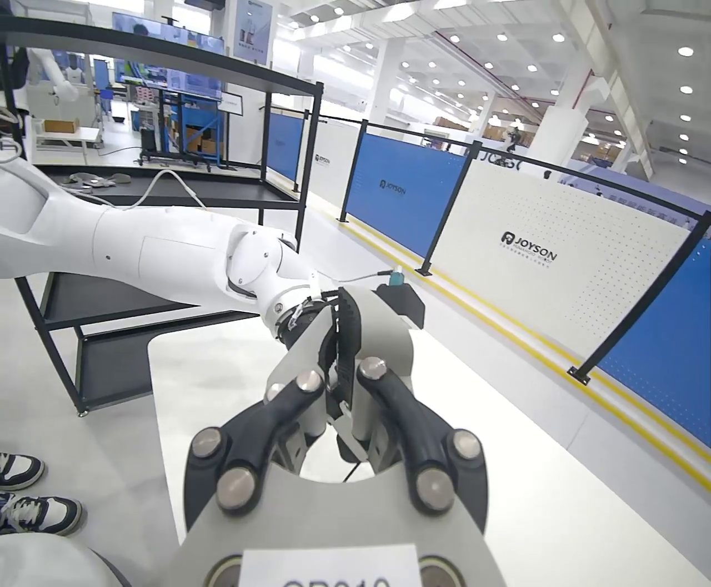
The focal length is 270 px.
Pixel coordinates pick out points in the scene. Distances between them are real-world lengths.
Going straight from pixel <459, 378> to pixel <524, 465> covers 17.7 cm.
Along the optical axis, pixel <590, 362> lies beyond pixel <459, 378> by 83.8 cm.
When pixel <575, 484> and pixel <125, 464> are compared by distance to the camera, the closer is pixel <575, 484>.
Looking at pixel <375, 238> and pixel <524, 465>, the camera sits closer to pixel <524, 465>.
